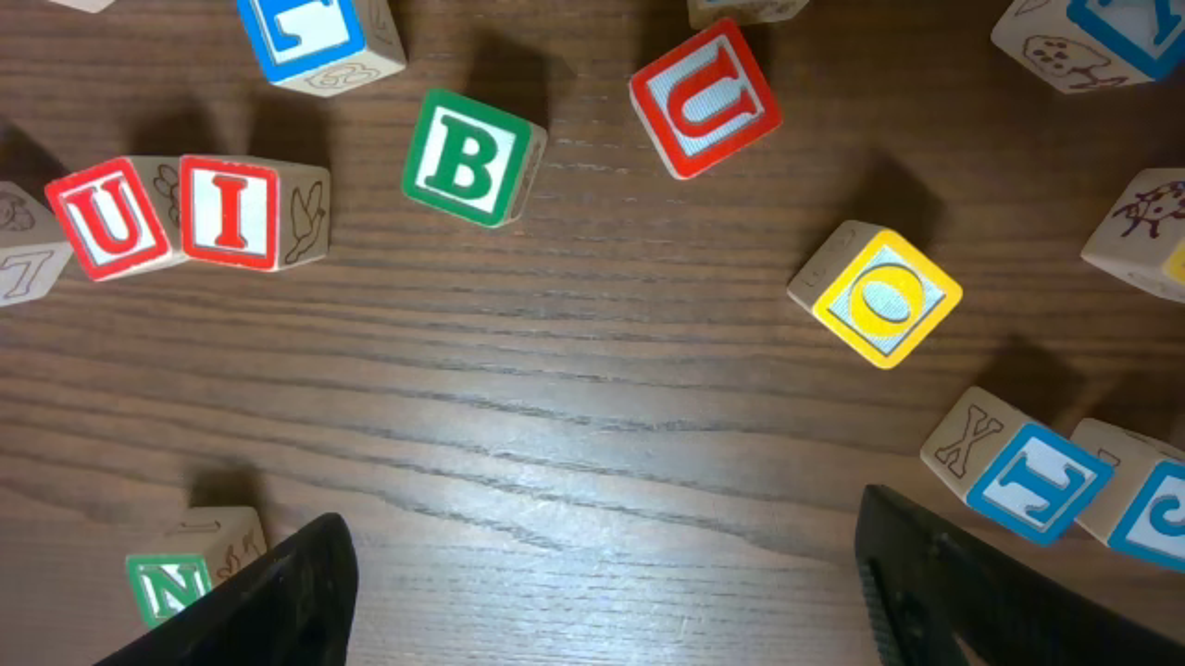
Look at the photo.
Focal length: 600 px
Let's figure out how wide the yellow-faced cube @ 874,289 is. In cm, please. 3.7 cm.
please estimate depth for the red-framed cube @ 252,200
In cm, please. 16.8 cm.
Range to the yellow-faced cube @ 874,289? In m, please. 0.161 m.
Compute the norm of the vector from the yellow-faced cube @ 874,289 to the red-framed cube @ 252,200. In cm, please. 17.3 cm.
